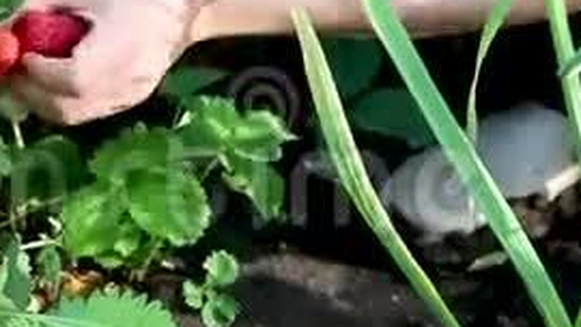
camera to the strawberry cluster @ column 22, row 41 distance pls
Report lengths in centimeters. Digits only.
160.5
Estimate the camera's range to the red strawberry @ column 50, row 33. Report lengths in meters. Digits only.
1.607
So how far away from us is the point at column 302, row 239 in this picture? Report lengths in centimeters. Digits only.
195.0
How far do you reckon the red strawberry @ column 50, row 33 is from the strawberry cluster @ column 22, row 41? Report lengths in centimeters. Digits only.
1.5
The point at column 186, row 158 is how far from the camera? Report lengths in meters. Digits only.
1.833
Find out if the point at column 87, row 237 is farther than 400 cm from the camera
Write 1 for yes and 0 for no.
0
